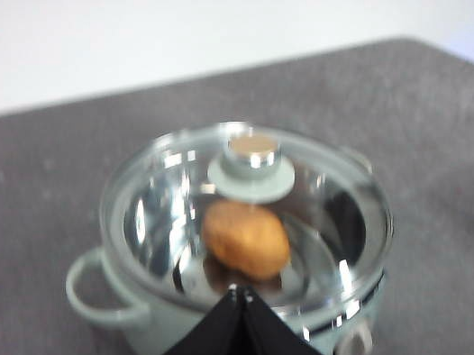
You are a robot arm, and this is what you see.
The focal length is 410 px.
**Question:** To fix the centring error on the lid, should the camera be rotated right or left?
**Answer:** right

**Question:** To increase the gap between the orange-brown oval potato and the lid by moving only the orange-brown oval potato, do I sweep it right or left in the image?
**Answer:** left

